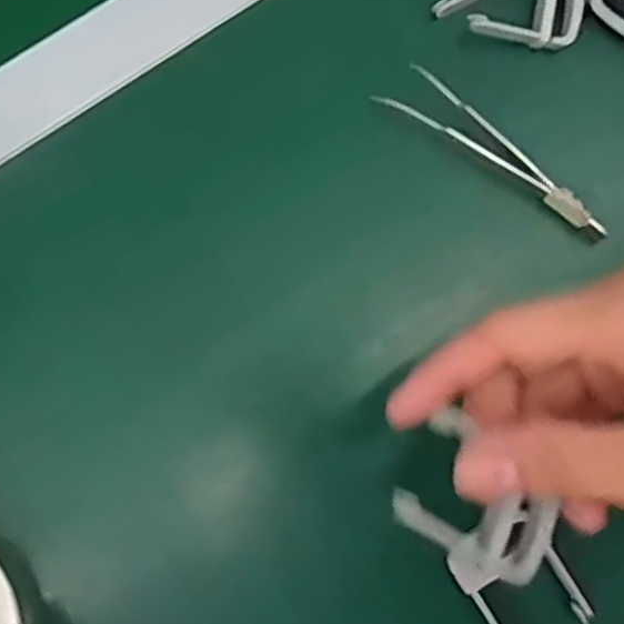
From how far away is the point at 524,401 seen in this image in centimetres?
25.6

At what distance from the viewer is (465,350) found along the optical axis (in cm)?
23.5

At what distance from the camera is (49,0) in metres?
0.727

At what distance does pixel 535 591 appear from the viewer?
437 millimetres
